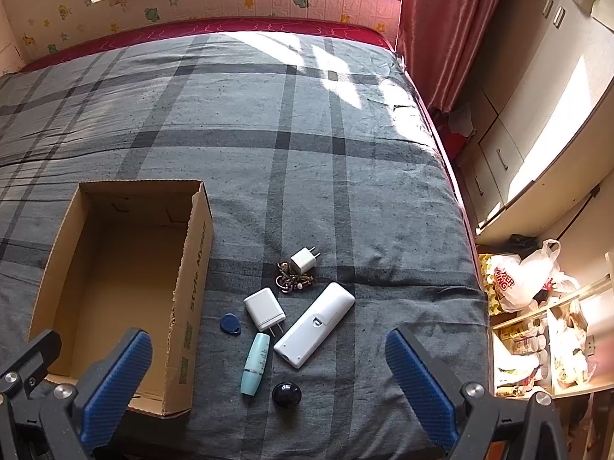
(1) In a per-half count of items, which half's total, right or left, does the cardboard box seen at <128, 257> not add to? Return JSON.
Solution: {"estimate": "right"}
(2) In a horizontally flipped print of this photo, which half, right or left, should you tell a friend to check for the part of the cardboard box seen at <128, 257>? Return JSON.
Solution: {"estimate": "right"}
